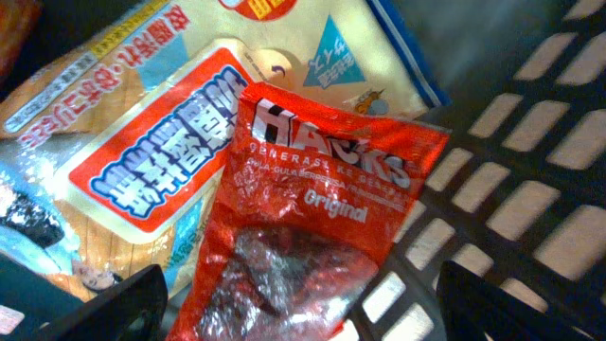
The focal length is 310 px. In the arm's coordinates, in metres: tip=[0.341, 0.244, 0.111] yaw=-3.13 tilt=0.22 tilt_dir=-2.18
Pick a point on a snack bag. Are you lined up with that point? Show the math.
Snack bag: pixel (327, 170)
Where the gripper would land: (289, 219)
Gap right in the image: about 0.016 m
Gap up in the image: about 0.022 m
Image right, in the arm's axes = (cos(yaw), sin(yaw)) = (cos(-3.13), sin(-3.13)) = (-1.000, -0.012)
Image up, in the arm's axes = (-sin(yaw), cos(yaw)) = (0.012, -1.000)
Move = gap right * image right + gap up * image up = 0.016 * (-1.000, -0.012) + 0.022 * (0.012, -1.000) = (-0.016, -0.022) m
Target = tip + move = (0.341, 0.244) + (-0.016, -0.022) = (0.325, 0.222) m
Length of the move = sqrt((-0.016)^2 + (-0.022)^2) = 0.027 m
Lined up (within 0.02 m)? 0.027 >= 0.02, so no
